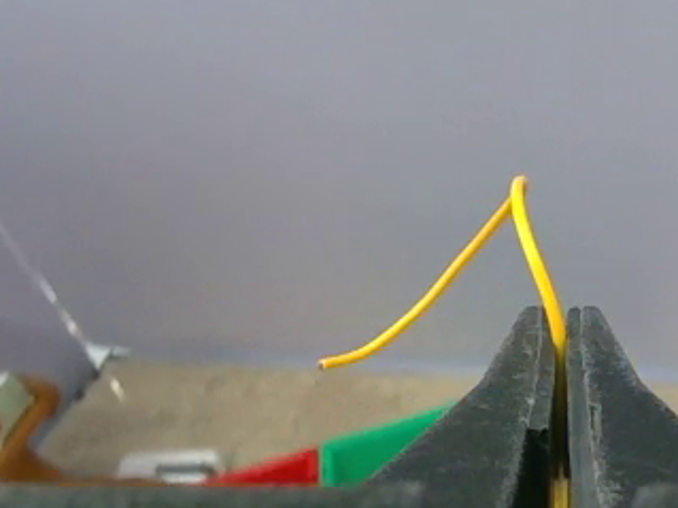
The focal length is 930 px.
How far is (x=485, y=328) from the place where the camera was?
2.828 ft

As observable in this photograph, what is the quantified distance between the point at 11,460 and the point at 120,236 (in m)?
0.262

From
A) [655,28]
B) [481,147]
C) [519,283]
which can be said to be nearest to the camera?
[655,28]

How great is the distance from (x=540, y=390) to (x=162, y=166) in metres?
0.817

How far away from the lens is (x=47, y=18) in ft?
2.724

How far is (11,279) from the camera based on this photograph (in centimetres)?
108.6

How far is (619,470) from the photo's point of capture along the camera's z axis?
78 millimetres

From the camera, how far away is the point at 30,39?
0.855 m

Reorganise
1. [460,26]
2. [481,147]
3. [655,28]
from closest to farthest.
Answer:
[655,28] < [460,26] < [481,147]

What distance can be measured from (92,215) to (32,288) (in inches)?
6.52

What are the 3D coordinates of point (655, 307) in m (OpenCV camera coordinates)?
(0.270, 0.047, 0.760)

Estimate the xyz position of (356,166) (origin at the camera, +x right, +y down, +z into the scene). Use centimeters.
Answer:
(1.7, -7.3, 79.5)

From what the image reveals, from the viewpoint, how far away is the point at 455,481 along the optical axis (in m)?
0.080

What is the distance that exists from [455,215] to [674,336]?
0.220 metres

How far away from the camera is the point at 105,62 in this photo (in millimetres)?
839

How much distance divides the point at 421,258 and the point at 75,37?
34.0 cm

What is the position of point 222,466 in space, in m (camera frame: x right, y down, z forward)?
(-0.101, 0.195, 0.906)

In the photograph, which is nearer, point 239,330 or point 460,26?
point 460,26

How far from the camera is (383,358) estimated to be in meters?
0.950

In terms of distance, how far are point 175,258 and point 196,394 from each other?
15.1 centimetres

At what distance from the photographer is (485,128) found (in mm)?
713

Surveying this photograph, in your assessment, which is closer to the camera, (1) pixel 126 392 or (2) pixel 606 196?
(2) pixel 606 196

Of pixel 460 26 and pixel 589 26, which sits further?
pixel 460 26
